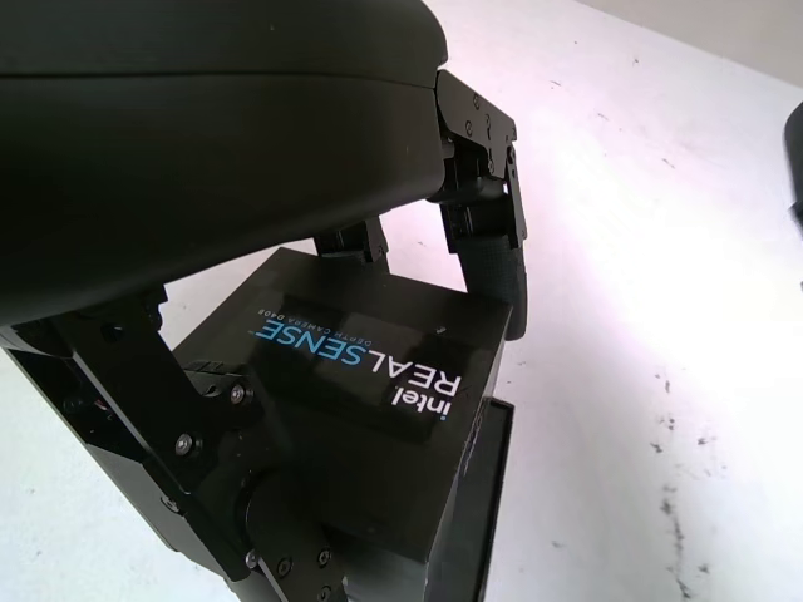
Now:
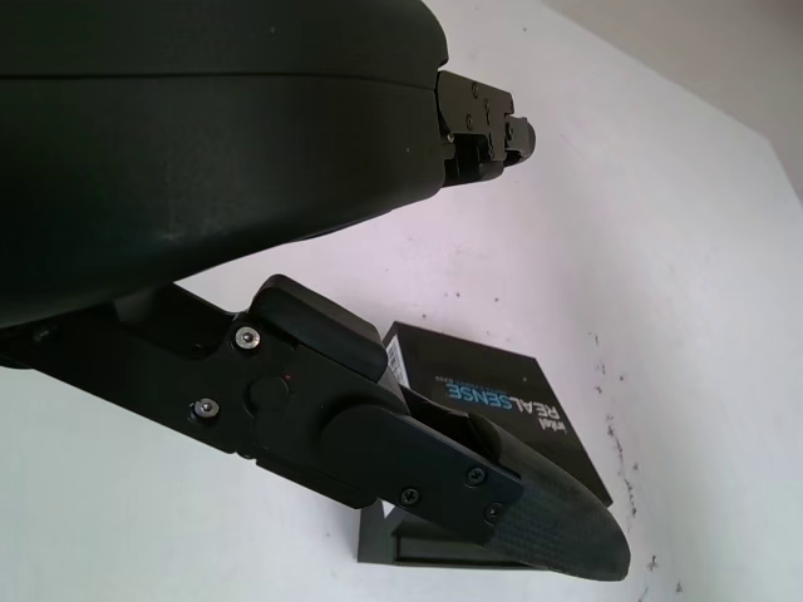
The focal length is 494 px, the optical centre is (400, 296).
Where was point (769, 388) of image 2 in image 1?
out of view
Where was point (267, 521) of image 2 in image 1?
[97, 474]
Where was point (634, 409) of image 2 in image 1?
[674, 488]
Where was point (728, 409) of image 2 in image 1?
out of view
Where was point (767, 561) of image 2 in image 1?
out of view
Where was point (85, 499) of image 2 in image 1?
out of view
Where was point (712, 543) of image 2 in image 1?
out of view
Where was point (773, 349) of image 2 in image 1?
out of view
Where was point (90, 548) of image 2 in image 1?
out of view
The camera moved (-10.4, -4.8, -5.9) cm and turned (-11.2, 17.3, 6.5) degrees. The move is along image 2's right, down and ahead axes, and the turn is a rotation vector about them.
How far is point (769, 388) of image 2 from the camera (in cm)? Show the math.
Same point in image 1: out of view, so can't triangulate
Estimated depth ≈ 44.5 cm
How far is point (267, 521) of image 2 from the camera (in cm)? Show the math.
Same point in image 1: (97, 474)
Lens distortion: small
Corrected for the turn = (97, 474) rotated by (11.2, -17.3, -6.5) degrees = (-107, 451)
Parallax in x = -107 − 267 = -374 px
Pixels from centre = -107 − 400 = -507 px
Depth = (focal length × move right − pixels from centre × move ahead) / parallax = (494 × (-10.4) − (-507) × (-5.9)) / (-374) = (-5137.6 − 2991.3) / (-374) = -8128.9 / (-374) = 21.7 cm
